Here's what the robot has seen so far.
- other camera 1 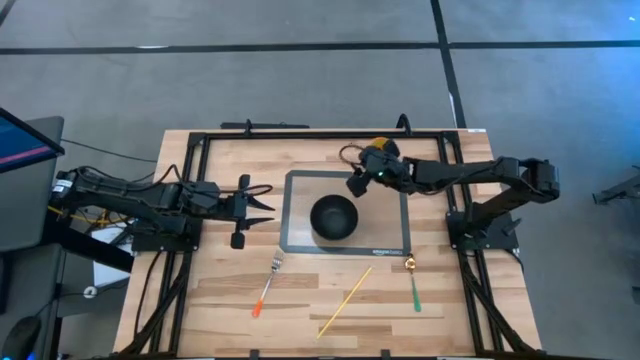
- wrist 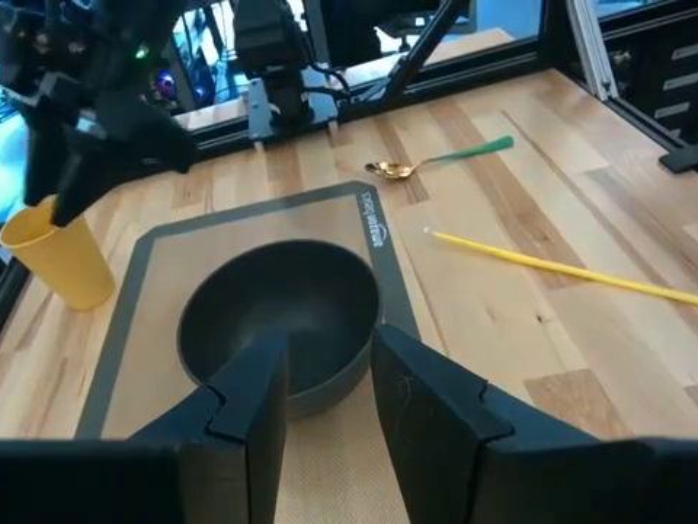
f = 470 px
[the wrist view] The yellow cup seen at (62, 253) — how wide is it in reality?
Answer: The yellow cup seen at (62, 253) measures 70 mm across.
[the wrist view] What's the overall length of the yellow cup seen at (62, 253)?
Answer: Measured end to end, the yellow cup seen at (62, 253) is approximately 124 mm.
